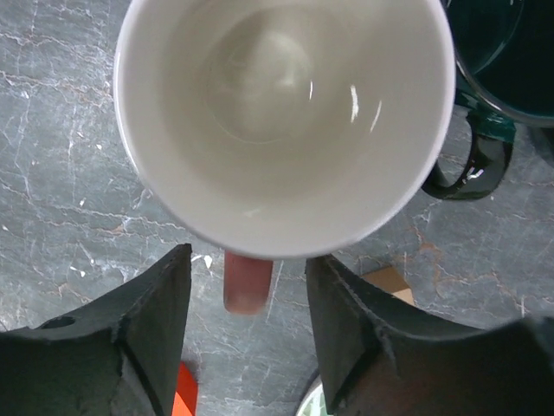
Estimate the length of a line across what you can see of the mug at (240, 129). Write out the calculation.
Real size ≈ 8.0 cm
Edges: (119, 129), (446, 129)
Apparent size = 446 - 119 = 327 px
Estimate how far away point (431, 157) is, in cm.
9.5
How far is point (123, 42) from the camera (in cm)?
8.2
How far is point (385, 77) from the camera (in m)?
0.103
